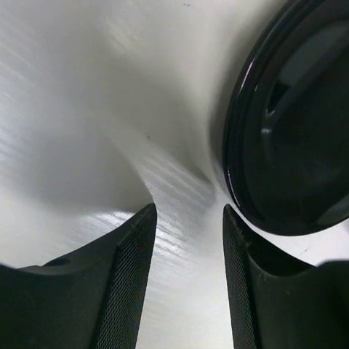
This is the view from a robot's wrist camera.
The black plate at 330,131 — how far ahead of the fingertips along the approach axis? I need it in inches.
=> The axial distance from the jaws to the black plate at 330,131 is 1.4 in.
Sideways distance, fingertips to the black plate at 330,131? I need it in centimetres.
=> To be in line with the black plate at 330,131, the fingertips should slide 7.6 cm right.
